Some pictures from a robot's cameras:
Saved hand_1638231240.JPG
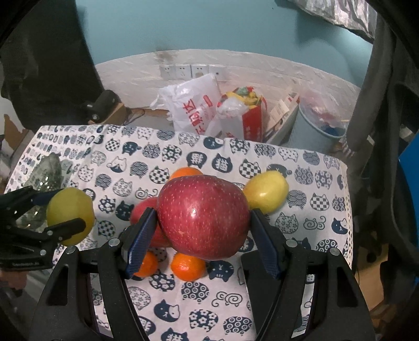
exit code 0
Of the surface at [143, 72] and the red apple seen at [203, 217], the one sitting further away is the surface at [143, 72].
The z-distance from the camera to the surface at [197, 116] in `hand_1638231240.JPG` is 698 mm.
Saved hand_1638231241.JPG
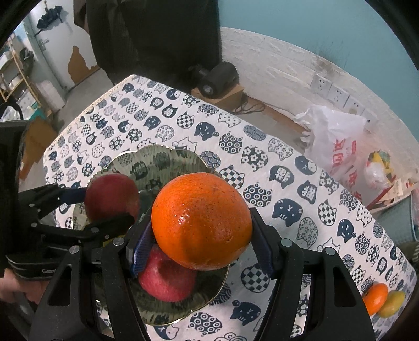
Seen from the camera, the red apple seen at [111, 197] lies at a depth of 149 mm.
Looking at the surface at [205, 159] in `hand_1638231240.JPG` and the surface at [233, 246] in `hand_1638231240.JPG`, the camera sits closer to the surface at [233, 246] in `hand_1638231240.JPG`.
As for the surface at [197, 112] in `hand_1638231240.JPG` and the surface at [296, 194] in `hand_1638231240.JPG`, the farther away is the surface at [197, 112] in `hand_1638231240.JPG`.
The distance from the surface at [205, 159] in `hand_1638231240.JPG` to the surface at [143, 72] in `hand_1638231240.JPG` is 755 mm.
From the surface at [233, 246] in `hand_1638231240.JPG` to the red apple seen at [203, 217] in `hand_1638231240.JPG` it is 30 mm.
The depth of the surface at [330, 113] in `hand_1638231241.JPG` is 432 mm.
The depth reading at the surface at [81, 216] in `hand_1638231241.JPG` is 200 mm.
